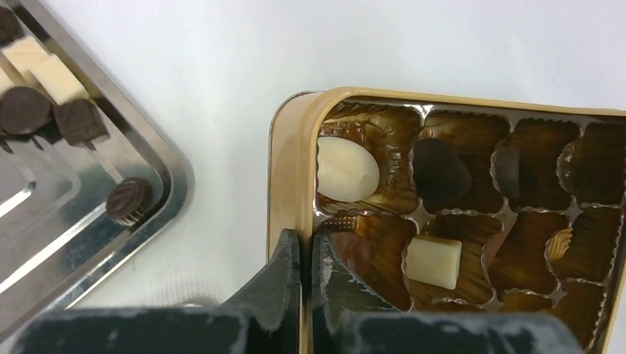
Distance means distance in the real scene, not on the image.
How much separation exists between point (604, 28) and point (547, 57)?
7.2 centimetres

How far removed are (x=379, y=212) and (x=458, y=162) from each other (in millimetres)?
46

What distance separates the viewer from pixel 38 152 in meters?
0.271

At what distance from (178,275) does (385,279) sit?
14.8cm

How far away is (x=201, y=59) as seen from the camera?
30.4 centimetres

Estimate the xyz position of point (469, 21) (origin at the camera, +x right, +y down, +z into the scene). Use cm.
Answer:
(14.0, -14.0, 34.1)

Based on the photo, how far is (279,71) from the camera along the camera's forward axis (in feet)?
1.011

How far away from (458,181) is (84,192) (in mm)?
249

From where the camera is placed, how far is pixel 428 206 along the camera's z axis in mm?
194

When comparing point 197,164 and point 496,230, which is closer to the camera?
point 496,230

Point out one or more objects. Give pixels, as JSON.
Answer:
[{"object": "tin", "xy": [461, 100]}]

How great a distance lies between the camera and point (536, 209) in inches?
7.47

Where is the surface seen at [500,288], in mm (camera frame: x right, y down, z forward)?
(100, 59, 198)

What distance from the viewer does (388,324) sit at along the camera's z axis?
0.032m

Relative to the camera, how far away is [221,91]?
0.979ft

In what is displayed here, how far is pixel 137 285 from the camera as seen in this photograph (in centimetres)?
25.5

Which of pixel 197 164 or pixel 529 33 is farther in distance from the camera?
pixel 529 33

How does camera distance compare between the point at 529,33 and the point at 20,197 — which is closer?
the point at 20,197
